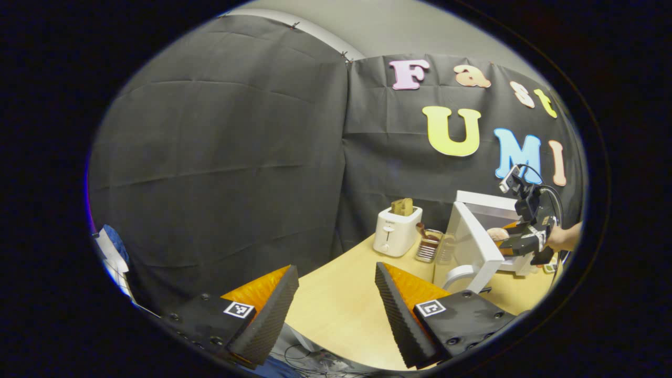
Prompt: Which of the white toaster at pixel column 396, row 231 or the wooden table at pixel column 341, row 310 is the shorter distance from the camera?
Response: The wooden table.

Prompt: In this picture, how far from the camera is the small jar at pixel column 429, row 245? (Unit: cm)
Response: About 50.0 cm.

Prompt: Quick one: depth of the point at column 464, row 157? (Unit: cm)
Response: About 70.1 cm.

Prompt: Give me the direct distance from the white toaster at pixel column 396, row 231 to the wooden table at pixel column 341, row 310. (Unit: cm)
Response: About 34.1 cm.

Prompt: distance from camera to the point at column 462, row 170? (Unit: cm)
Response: About 71.5 cm.

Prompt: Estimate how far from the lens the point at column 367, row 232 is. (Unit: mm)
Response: About 1047 mm.

